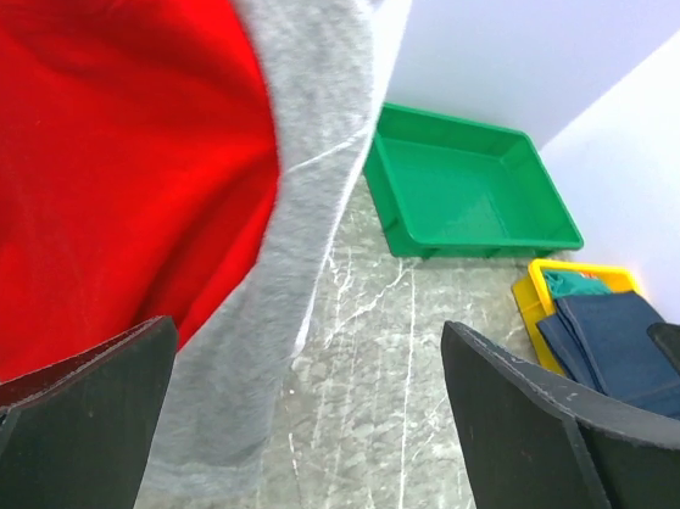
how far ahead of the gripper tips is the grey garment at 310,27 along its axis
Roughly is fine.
2 inches
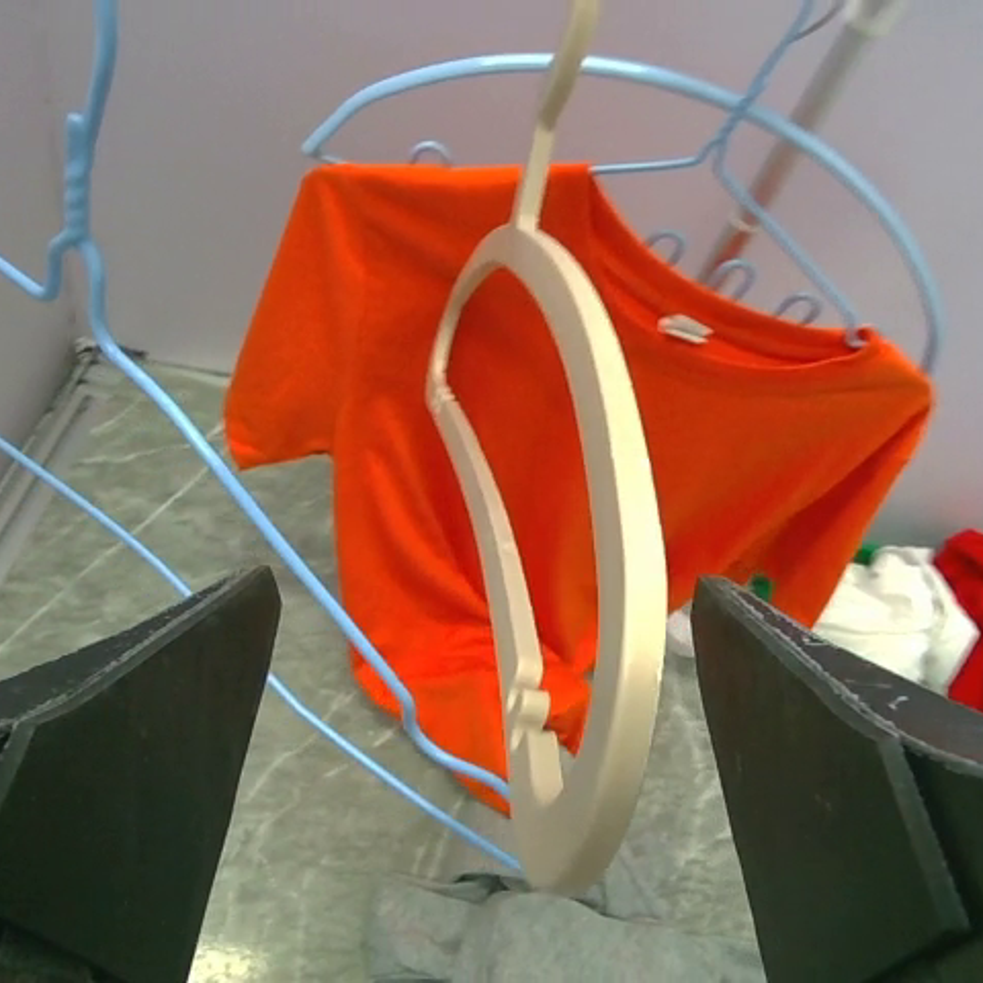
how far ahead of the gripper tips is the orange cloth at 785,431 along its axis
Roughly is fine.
12 inches
